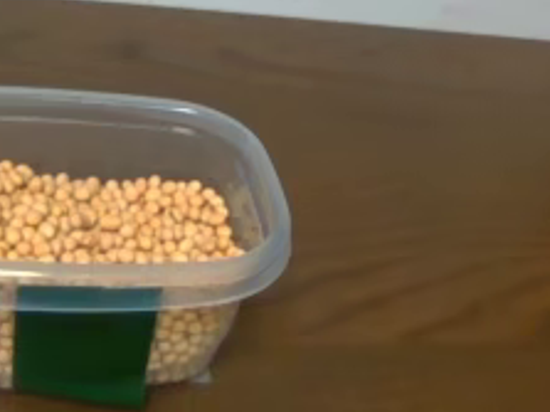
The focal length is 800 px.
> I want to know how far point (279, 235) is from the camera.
0.287 meters
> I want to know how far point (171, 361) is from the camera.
0.297 meters
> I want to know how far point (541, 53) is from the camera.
0.676 meters
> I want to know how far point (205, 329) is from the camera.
0.288 meters
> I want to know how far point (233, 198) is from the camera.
0.330 meters
